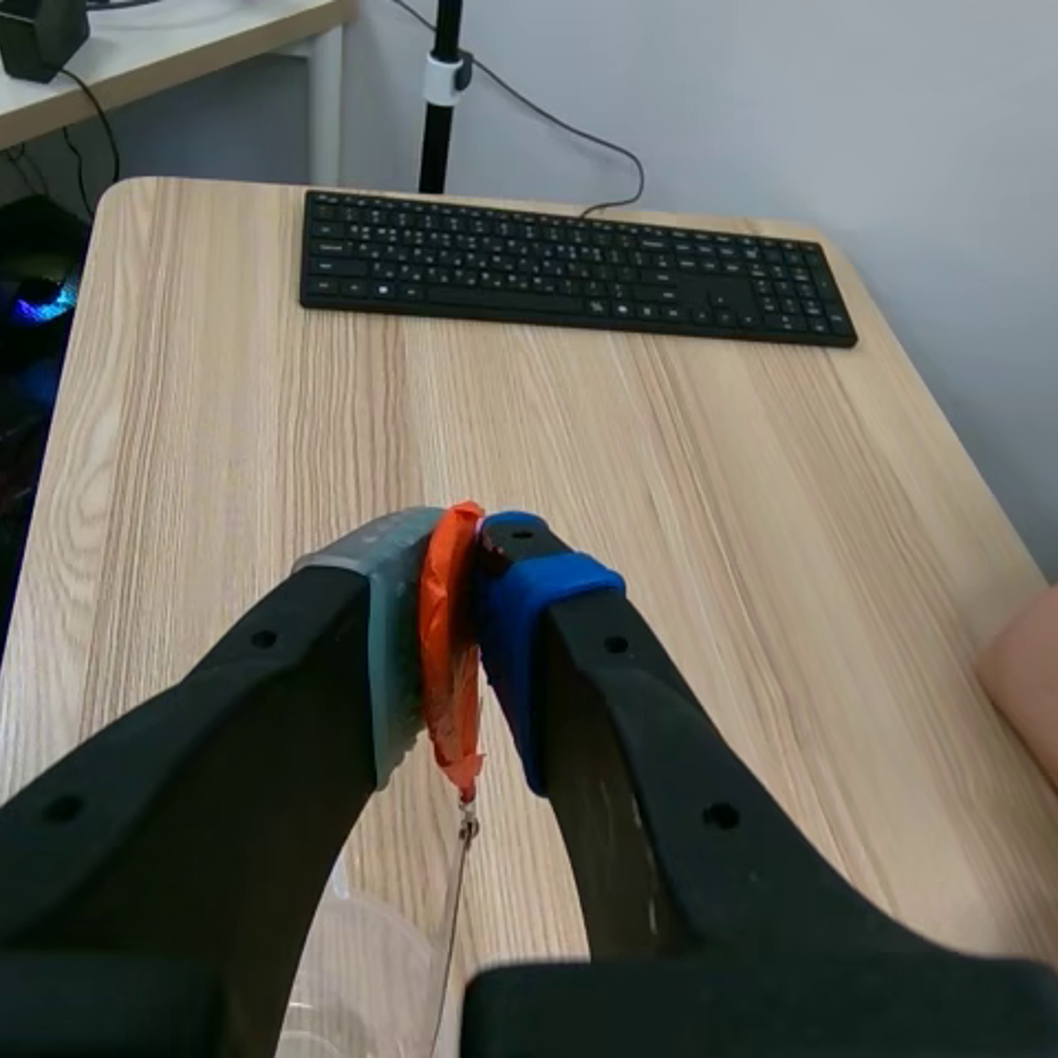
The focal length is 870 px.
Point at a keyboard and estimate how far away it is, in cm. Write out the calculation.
Position in the image: (569, 265)
Endpoints: (302, 249), (838, 288)
Span in the image = √((838 − 302)² + (288 − 249)²) = 537 px
Actual span ≈ 40.8 cm
Depth = focal length × actual span / span in the image = 870 × 40.8 / 537 = 66.1 cm
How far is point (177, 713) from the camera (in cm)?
7.4
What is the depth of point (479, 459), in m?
0.519
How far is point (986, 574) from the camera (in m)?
0.542
